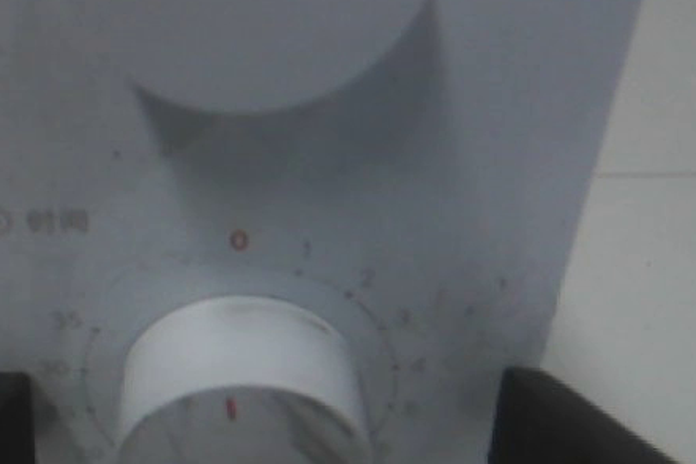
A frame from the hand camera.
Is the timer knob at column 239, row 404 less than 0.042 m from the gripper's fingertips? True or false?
true

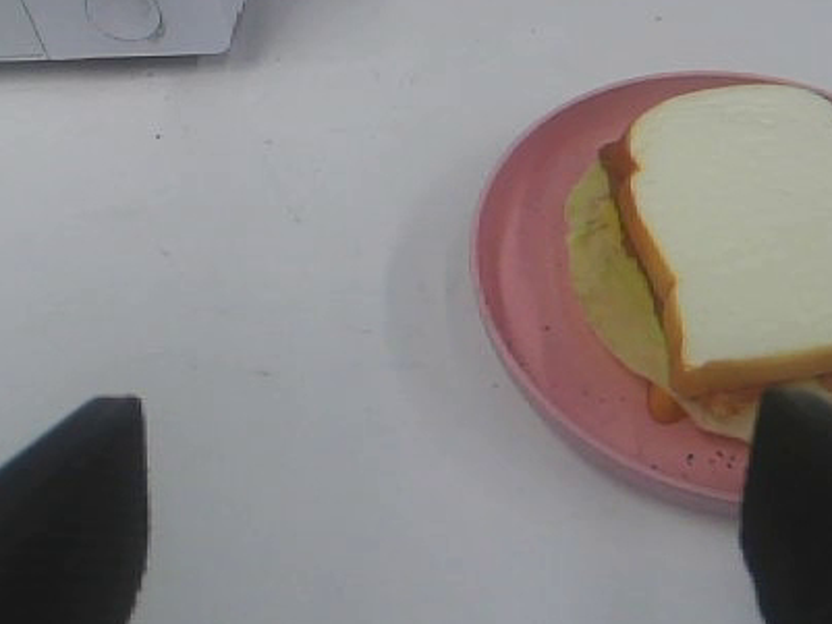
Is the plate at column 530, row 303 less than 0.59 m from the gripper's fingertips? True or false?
true

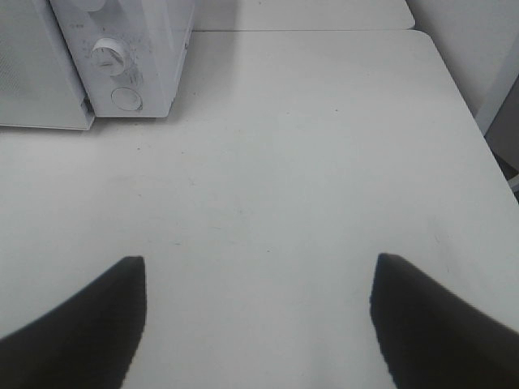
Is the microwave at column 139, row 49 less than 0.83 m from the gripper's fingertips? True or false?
true

